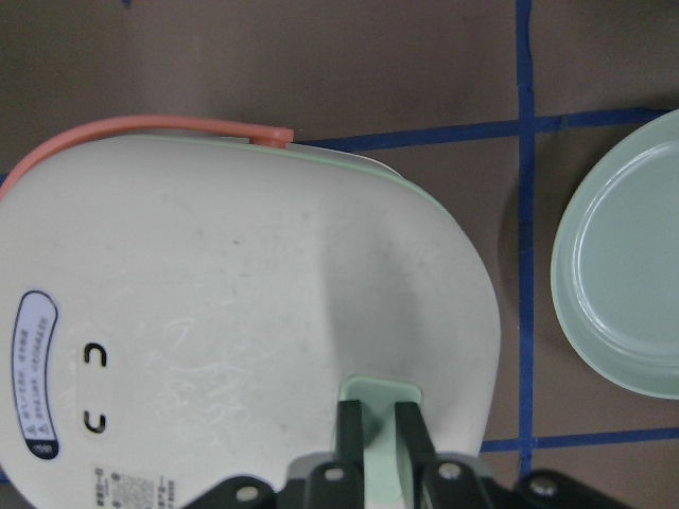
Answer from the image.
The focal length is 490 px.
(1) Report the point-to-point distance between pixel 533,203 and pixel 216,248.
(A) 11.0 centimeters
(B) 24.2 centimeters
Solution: B
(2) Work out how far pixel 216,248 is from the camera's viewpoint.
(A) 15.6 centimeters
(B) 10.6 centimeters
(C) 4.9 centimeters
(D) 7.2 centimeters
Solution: A
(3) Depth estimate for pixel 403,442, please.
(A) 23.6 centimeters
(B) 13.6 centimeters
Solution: B
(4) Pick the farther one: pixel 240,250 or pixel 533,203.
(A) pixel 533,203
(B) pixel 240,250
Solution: A
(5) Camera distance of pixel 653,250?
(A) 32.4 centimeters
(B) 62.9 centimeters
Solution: A
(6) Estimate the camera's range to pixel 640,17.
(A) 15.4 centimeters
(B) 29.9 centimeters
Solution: B
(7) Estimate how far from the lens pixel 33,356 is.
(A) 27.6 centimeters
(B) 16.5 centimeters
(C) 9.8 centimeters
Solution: B
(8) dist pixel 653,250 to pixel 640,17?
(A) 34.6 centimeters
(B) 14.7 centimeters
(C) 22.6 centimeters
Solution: B
